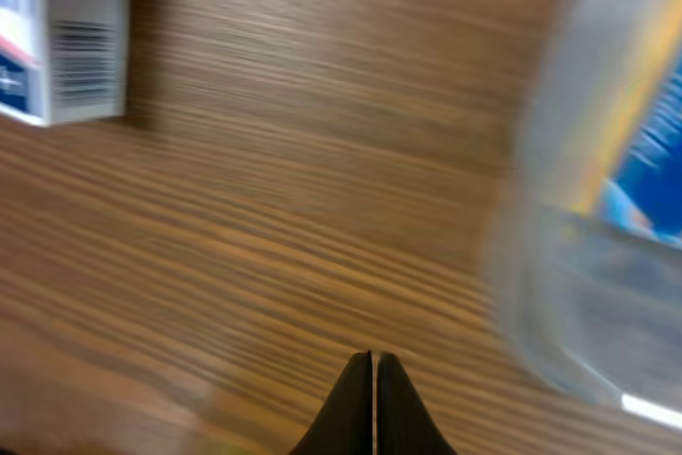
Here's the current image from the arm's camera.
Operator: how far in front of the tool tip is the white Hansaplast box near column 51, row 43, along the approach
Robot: It's 71 mm.
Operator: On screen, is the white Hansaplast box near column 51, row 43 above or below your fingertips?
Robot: In the frame, the white Hansaplast box near column 51, row 43 is above the fingertips.
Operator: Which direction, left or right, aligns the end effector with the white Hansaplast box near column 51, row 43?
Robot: Hmm, left.
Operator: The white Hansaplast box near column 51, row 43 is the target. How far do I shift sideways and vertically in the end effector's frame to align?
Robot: You'd move 104 mm to the left and 68 mm up.
